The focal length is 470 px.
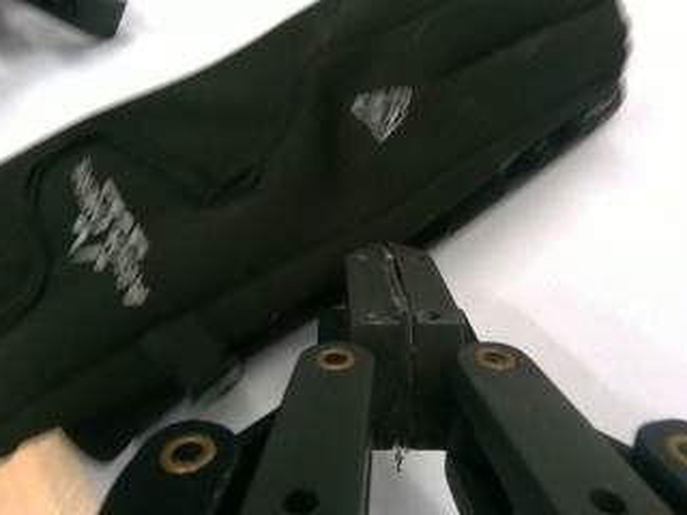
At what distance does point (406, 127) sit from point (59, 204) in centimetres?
9.1

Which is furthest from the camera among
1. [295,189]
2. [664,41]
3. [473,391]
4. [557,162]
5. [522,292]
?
[664,41]

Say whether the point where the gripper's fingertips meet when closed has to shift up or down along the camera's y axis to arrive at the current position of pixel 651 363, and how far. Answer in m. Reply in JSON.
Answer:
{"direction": "down", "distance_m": 0.019}

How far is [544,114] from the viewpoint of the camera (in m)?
0.129

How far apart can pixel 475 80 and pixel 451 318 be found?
0.074 meters

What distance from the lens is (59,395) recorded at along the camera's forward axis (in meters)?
0.095

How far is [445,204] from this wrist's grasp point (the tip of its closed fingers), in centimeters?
3.0

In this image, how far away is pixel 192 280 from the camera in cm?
10.0

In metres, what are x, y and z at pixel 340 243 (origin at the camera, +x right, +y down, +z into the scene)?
(-0.001, -0.003, 0.111)

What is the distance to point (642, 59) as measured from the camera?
0.174 meters

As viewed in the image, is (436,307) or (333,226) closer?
(436,307)

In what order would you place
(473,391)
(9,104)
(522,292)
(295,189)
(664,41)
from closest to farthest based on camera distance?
(473,391) → (295,189) → (522,292) → (664,41) → (9,104)

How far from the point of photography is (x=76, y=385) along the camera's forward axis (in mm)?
96

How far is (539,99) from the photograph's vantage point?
0.422 feet

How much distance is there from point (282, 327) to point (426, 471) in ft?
0.161

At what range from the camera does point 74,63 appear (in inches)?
8.48

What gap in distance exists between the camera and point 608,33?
0.134 m

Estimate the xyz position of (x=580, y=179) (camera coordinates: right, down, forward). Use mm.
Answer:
(77, -25, 151)

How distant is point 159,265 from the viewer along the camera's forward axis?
3.96 inches

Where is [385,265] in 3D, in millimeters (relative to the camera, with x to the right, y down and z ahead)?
(9, 2, 96)

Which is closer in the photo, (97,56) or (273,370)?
(273,370)

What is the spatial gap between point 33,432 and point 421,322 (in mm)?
81

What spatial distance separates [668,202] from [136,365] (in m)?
0.156

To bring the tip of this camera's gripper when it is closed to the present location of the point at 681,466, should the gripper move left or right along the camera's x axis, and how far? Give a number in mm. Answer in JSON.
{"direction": "right", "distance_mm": 29}

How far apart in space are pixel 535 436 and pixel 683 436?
1.9cm

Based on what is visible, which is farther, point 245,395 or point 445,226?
point 445,226

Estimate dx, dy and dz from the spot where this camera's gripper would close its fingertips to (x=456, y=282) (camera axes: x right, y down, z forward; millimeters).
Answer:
(25, -1, 27)
